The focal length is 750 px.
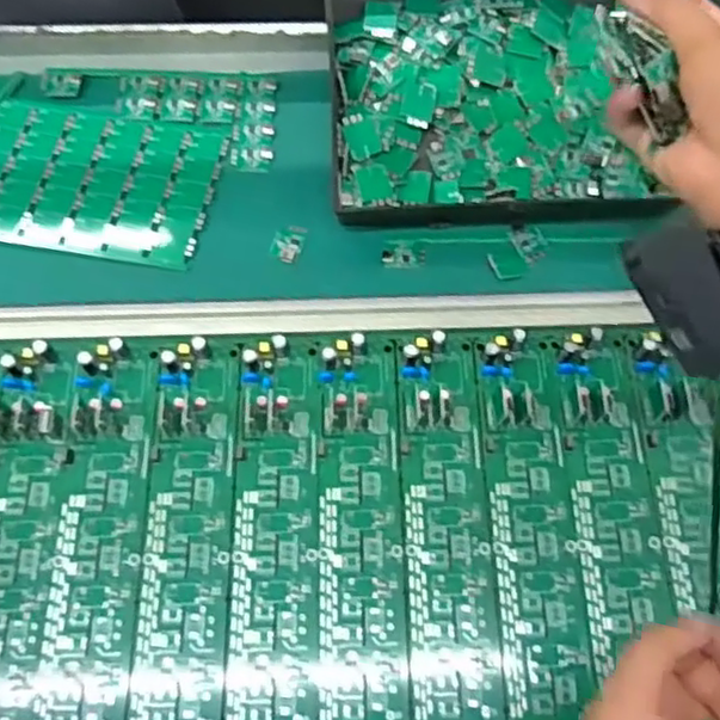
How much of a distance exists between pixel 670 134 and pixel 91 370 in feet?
1.132

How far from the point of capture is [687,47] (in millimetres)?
331

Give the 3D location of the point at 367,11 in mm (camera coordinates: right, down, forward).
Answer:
(5, -234, 505)

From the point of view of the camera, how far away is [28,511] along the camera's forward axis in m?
0.432

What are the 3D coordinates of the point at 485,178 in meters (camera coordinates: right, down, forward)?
(0.082, -0.119, 0.490)

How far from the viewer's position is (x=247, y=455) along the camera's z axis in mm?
441

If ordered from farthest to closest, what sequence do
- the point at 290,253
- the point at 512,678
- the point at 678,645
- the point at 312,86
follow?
1. the point at 312,86
2. the point at 290,253
3. the point at 512,678
4. the point at 678,645

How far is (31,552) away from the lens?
42.0 centimetres

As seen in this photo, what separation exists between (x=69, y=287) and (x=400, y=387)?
0.719 feet

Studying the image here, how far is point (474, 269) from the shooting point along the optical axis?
0.479m

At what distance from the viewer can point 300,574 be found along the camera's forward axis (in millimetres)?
413

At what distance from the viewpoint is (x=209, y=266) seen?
1.593 ft

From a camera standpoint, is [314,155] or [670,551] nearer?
[670,551]

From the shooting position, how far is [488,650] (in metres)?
0.394

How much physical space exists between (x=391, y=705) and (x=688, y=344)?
233mm

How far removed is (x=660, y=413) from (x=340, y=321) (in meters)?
0.204

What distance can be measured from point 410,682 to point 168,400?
0.208 metres

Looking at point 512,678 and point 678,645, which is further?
point 512,678

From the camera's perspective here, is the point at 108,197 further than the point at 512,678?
Yes

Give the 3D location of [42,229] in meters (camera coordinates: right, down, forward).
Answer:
(-0.207, -0.085, 0.495)

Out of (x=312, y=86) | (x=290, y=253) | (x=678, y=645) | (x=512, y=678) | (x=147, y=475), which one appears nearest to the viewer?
(x=678, y=645)

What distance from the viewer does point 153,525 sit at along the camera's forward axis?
0.425m

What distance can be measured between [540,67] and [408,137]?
0.332ft
